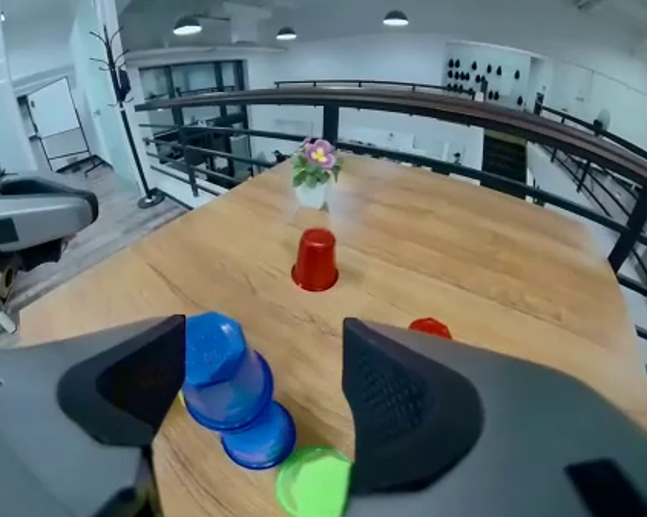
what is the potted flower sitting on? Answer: the potted flower is sitting on the wooden table.
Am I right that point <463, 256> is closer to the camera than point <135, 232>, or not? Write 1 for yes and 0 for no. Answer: 1
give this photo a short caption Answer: a robot gripper reaches over a wooden table with colorful plastic cups on it.
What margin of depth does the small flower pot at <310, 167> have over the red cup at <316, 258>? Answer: 0.103 meters
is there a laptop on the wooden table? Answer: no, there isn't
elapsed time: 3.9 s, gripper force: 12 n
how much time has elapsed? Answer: 3.9 s
